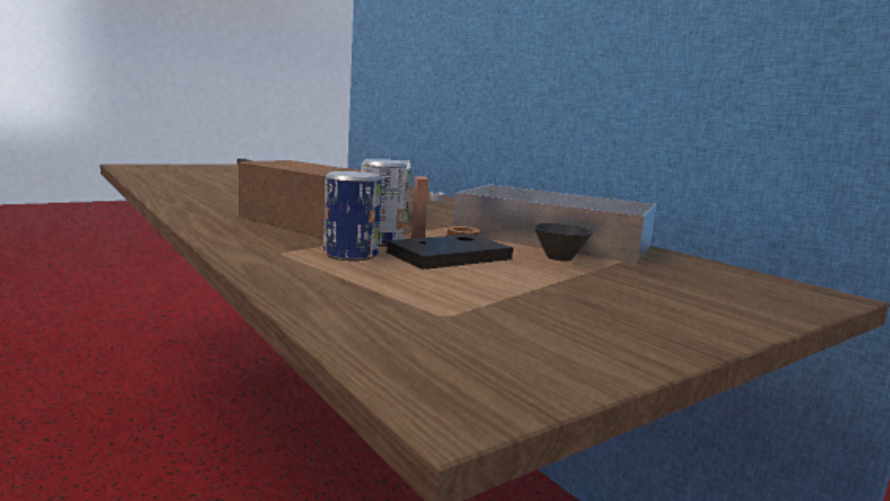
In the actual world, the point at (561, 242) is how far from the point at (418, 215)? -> ~209mm
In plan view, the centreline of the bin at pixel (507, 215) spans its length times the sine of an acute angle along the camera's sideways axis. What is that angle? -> ~66 degrees
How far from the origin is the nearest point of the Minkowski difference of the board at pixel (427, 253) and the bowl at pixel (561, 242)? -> ~43mm
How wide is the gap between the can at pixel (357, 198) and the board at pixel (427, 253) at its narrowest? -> ~16mm
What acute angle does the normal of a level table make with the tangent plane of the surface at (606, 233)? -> ~0 degrees
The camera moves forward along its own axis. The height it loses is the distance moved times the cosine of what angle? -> ~77 degrees
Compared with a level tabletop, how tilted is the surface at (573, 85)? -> ~90 degrees
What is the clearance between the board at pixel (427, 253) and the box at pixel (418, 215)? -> ~31mm
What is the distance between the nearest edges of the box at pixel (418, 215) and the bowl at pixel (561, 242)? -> ~157mm
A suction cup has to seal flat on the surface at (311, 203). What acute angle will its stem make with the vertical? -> ~90 degrees
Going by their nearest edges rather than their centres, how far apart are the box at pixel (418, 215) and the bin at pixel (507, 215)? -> ~83mm
